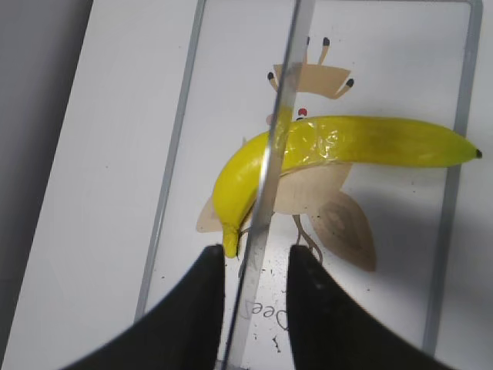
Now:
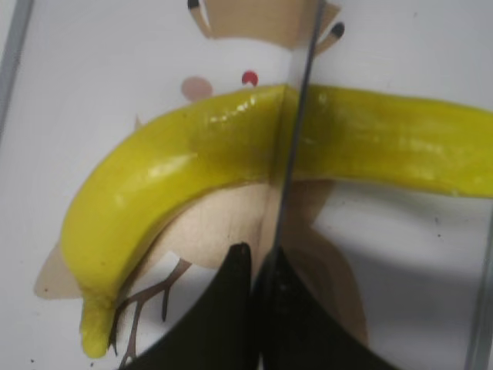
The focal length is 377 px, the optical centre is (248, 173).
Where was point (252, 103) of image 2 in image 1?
[298, 127]
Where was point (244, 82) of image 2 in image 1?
[299, 114]
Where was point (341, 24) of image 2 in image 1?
[351, 79]
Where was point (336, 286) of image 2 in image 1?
[355, 221]
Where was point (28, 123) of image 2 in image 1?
[193, 146]
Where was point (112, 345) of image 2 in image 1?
[239, 255]
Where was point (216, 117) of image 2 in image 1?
[282, 135]
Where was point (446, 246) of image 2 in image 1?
[418, 196]
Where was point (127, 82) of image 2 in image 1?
[239, 121]
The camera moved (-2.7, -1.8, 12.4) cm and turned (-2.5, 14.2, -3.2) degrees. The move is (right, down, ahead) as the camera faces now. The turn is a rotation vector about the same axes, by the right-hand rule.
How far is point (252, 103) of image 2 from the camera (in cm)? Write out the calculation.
Same point in image 1: (298, 127)
Lens distortion: small
With the camera's turn undone = (298, 127) rotated by (2.5, -14.2, 3.2) degrees = (207, 111)
Disparity in x = 207 - 252 = -45 px
Pixels from centre = 207 - 248 = -41 px
Depth = (focal length × move right - pixels from centre × move ahead) / disparity = (377 × (-2.7) - (-41) × 12.4) / (-45) = (-1017.9 - (-508.4)) / (-45) = -509.5 / (-45) = 11.3 cm
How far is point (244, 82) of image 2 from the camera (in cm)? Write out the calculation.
Same point in image 1: (299, 114)
Lens distortion: small
With the camera's turn undone = (299, 114) rotated by (2.5, -14.2, 3.2) degrees = (209, 98)
Disparity in x = 209 - 244 = -35 px
Pixels from centre = 209 - 248 = -39 px
Depth = (focal length × move right - pixels from centre × move ahead) / disparity = (377 × (-2.7) - (-39) × 12.4) / (-35) = (-1017.9 - (-483.6)) / (-35) = -534.3 / (-35) = 15.3 cm
